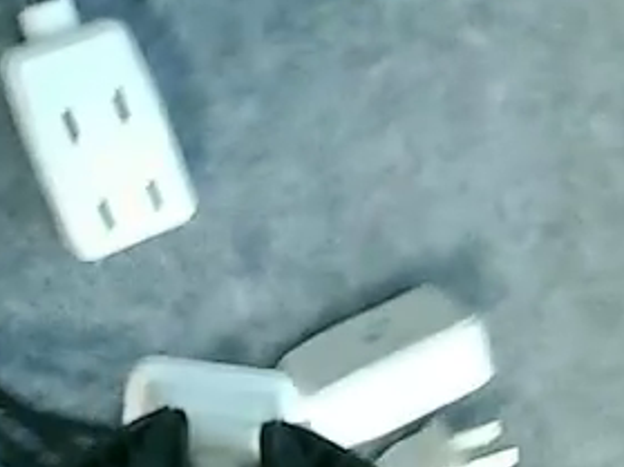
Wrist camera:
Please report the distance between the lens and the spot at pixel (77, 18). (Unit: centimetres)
about 23.5 cm
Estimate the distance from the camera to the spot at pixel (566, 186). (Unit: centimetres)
about 28.0 cm
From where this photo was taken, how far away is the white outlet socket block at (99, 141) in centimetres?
about 21.6 cm
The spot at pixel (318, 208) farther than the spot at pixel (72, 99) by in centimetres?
about 4.8 cm
